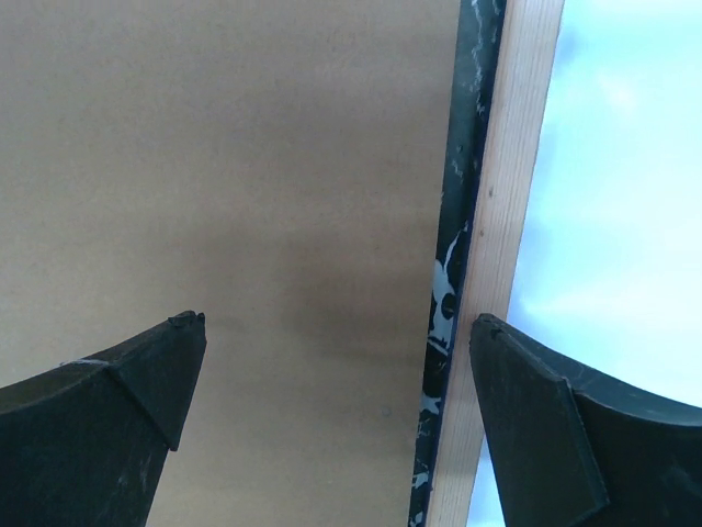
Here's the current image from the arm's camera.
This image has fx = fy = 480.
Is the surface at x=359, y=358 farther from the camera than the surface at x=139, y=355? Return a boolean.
true
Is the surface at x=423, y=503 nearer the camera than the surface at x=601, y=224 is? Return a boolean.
false
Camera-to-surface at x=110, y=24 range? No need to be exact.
roughly 6 in
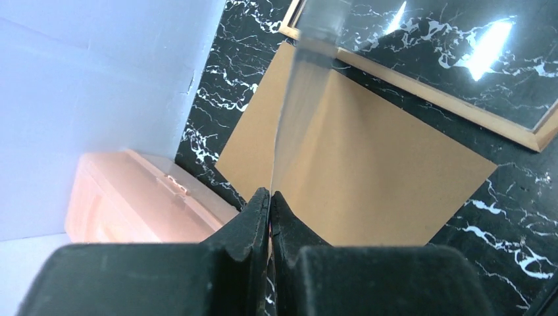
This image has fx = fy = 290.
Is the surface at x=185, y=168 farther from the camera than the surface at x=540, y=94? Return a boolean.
true
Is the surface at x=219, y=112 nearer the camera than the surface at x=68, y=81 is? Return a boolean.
false
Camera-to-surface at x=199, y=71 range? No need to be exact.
roughly 27 in
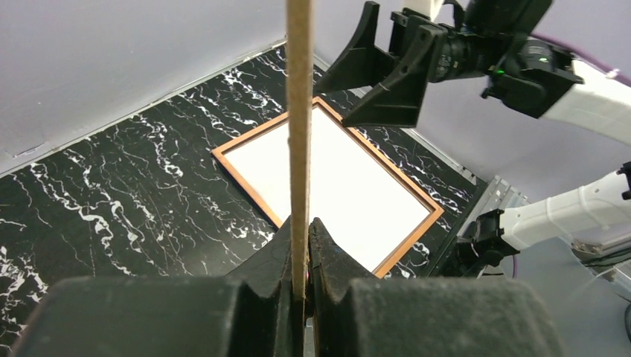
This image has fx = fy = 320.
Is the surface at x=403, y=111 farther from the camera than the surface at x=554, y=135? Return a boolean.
false
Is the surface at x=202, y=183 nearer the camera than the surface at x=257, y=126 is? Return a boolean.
true
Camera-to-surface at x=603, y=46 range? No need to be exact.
roughly 23 in
